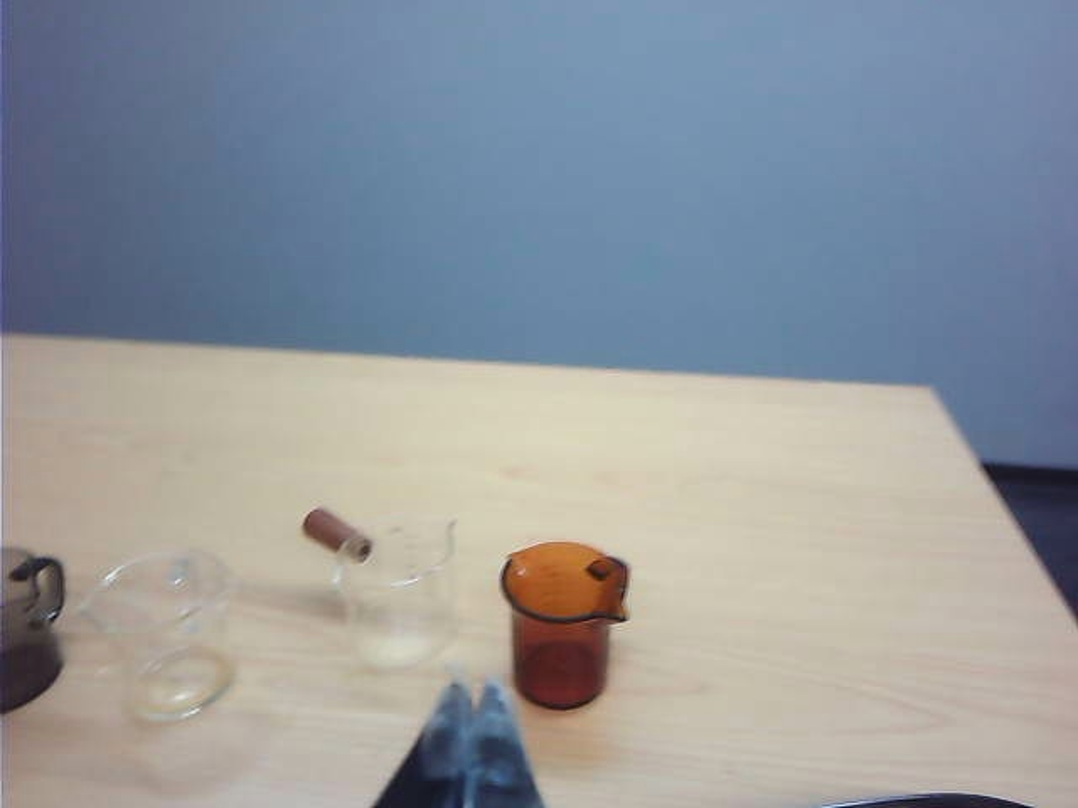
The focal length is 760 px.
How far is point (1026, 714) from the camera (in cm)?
38.0
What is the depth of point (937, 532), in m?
0.514
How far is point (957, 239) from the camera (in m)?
1.626
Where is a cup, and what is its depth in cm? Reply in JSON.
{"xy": [394, 581], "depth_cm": 45.2}
